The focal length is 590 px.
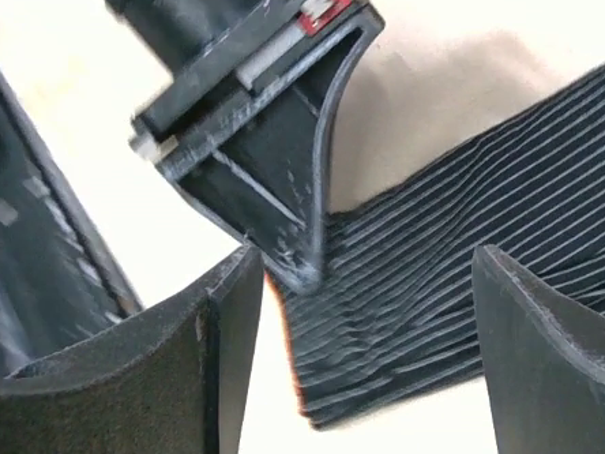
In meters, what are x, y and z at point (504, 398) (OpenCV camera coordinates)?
(0.039, 0.033, 0.112)

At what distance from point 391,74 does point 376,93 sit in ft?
0.039

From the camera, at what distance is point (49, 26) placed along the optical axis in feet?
1.356

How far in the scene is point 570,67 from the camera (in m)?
0.244

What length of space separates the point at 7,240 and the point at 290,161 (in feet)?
0.752

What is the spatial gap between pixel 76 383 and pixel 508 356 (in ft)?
0.244

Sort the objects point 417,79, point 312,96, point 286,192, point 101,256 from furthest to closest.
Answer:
point 101,256
point 417,79
point 286,192
point 312,96

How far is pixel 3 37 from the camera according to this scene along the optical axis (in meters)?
0.434

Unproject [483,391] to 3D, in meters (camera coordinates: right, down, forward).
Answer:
(0.074, 0.067, 0.238)

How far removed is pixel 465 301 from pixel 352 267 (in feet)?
0.166

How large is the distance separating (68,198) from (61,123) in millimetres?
52

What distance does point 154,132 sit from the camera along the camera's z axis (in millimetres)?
219

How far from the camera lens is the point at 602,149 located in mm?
224

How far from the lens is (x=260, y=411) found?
28.5 cm

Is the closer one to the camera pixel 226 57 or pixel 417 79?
pixel 226 57

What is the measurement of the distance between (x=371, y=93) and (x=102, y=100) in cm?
17.9

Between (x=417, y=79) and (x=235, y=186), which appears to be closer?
(x=235, y=186)

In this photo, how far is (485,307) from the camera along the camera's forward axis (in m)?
0.129

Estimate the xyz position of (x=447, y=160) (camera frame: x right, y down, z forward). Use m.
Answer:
(0.064, -0.029, 0.252)

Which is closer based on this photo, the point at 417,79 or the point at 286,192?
the point at 286,192

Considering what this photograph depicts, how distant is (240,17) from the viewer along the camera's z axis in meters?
0.206

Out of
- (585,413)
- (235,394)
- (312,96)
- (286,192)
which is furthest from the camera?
(286,192)

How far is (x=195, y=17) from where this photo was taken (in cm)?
20.7
